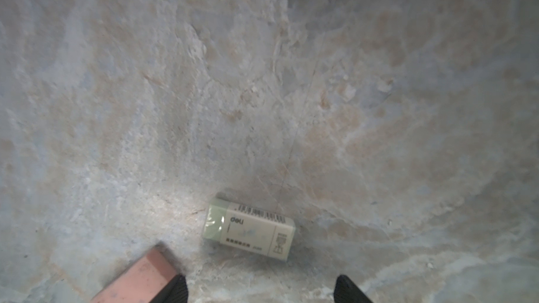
Measure how far the salmon eraser located at (122, 299) is from the gripper's fingertips. A rough figure will do.
8cm

